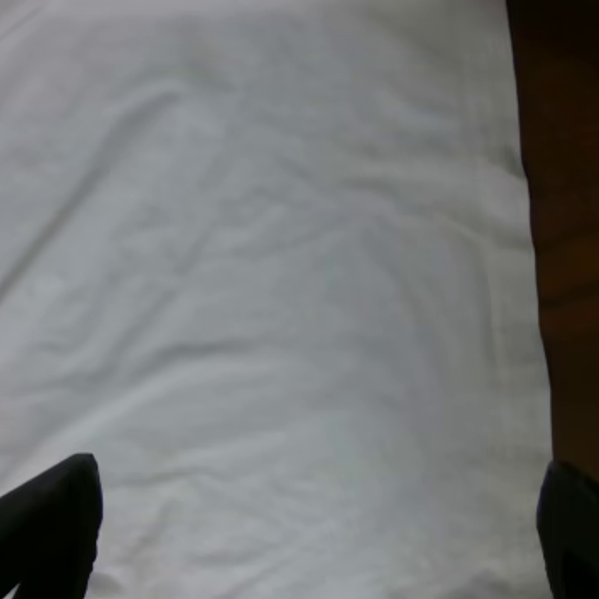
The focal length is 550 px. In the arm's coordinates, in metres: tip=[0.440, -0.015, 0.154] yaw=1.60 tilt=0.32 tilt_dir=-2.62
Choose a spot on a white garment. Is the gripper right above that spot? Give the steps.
White garment: at (159, 243)
Going straight down, the gripper lands at: (376, 324)
Gap right in the picture ~ -0.105 m
Gap up in the picture ~ 0.036 m
Picture right, in the arm's axes = (cos(yaw), sin(yaw)) = (cos(1.60), sin(1.60)) = (-0.029, 1.000)
Picture up, in the arm's axes = (-sin(yaw), cos(yaw)) = (-1.000, -0.029)
Move = gap right * picture right + gap up * picture up = -0.105 * (-0.029, 1.000) + 0.036 * (-1.000, -0.029) = (-0.033, -0.106) m
New position = tip + move = (0.440, -0.015) + (-0.033, -0.106) = (0.407, -0.121) m
Length of the move = sqrt((-0.033)**2 + (-0.106)**2) = 0.111 m
Lined up (within 0.02 m)? 0.111 >= 0.02, so no
